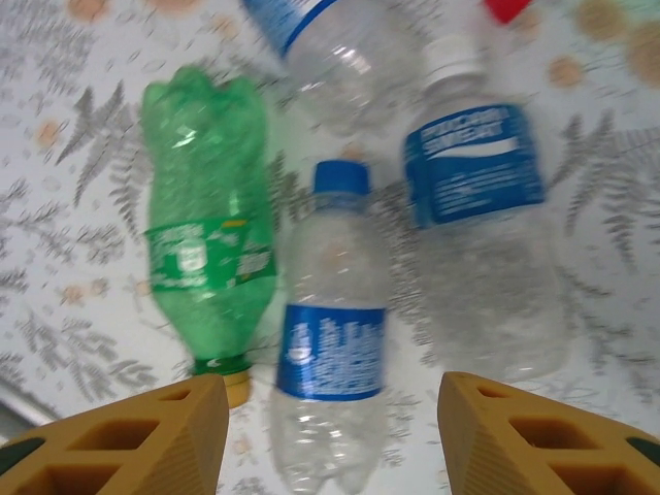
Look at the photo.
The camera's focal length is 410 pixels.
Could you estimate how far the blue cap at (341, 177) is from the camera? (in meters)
0.204 m.
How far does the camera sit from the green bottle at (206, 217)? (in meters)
0.185 m.
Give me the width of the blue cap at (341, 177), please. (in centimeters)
1.5 cm.
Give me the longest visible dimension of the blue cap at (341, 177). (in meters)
0.027 m.
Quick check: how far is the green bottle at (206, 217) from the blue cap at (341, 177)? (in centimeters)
6.8 cm.
